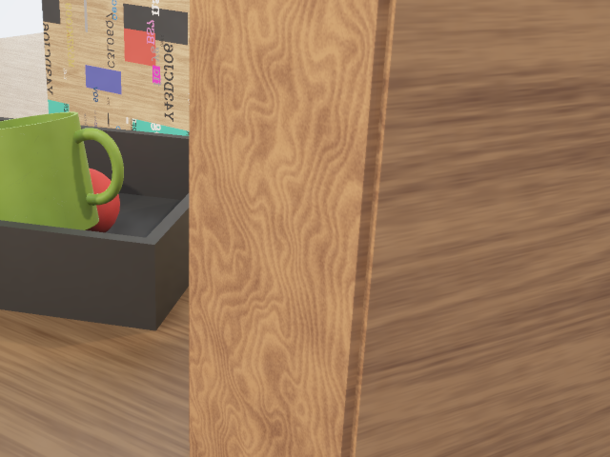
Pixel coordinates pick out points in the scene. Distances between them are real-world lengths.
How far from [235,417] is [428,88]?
0.223 metres

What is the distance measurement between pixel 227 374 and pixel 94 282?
25.2 cm

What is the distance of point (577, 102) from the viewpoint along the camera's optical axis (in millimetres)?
350

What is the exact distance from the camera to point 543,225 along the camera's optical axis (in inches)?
14.41

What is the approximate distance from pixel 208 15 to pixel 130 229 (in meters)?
0.483

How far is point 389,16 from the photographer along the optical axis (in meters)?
0.289

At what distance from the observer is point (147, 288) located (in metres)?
0.657

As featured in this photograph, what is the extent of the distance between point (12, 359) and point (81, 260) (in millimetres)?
91

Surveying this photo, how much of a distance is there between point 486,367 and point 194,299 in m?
0.173

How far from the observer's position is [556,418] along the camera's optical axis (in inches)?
16.66

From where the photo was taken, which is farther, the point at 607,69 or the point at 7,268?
the point at 7,268

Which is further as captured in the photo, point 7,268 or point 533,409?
point 7,268

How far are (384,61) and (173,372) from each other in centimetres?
38.0

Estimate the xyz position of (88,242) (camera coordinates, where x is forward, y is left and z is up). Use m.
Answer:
(0.652, 0.169, -0.011)

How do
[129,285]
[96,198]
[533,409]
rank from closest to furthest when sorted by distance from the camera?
[533,409]
[129,285]
[96,198]

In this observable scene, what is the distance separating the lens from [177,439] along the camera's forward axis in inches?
21.28

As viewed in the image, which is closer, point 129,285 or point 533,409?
point 533,409

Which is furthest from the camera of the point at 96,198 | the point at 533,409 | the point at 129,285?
the point at 96,198

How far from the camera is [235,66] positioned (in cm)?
38.5

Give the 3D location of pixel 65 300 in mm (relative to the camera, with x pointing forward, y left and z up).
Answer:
(675, 193, -58)

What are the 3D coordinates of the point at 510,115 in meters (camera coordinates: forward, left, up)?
(0.332, -0.081, 0.045)

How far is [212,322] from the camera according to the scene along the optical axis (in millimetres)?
455

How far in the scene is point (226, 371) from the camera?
17.66 inches
